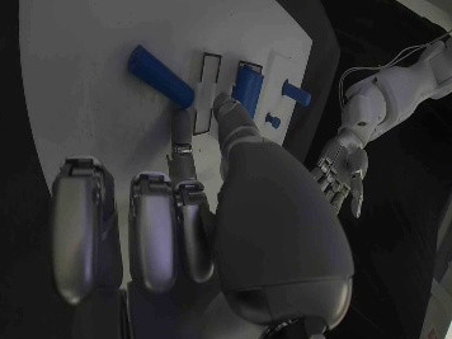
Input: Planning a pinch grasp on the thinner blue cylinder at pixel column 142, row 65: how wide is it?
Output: about 1.5 cm
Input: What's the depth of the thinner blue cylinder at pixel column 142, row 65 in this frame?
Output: about 9.5 cm
